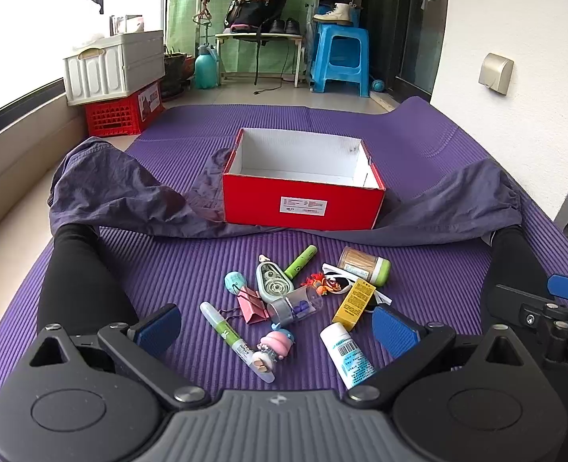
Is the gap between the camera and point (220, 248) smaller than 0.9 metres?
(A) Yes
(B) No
(A) Yes
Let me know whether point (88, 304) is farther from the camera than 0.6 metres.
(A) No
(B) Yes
(A) No
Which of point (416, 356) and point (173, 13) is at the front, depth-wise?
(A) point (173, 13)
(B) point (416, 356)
(B) point (416, 356)
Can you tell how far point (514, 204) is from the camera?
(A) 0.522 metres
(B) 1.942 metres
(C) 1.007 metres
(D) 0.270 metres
(A) 0.522 metres
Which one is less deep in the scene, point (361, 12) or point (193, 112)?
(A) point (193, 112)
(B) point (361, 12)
(A) point (193, 112)
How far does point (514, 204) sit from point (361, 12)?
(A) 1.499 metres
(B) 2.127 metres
(B) 2.127 metres
